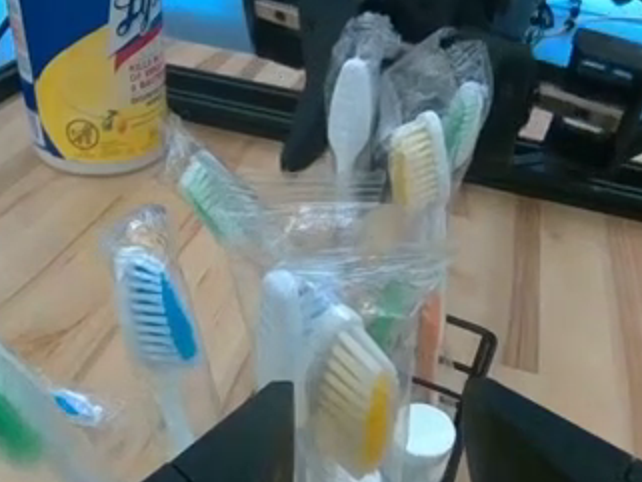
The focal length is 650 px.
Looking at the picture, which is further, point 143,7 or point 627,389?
point 143,7

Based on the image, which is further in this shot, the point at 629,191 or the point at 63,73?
the point at 629,191

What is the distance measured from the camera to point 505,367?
38.6 cm

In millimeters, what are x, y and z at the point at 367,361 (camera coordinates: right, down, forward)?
(8, 20, 108)

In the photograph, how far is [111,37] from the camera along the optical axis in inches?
18.14

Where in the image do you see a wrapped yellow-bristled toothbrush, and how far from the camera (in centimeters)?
(359, 397), 10.8 centimeters

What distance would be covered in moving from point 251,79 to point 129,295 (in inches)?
22.06

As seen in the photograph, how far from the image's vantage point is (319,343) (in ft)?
0.361

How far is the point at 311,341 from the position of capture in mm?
110

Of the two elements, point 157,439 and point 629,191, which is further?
point 629,191

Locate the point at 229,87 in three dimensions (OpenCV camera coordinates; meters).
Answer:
(-0.089, -0.148, 0.636)

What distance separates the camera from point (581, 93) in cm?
25.2

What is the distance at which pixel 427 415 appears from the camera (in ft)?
0.711

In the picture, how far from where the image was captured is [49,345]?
36.3cm

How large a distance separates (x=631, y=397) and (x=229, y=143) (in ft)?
1.245

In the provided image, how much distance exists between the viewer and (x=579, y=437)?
0.080 meters

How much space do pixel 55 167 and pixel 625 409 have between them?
1.453 feet

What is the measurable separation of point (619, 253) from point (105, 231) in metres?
0.387
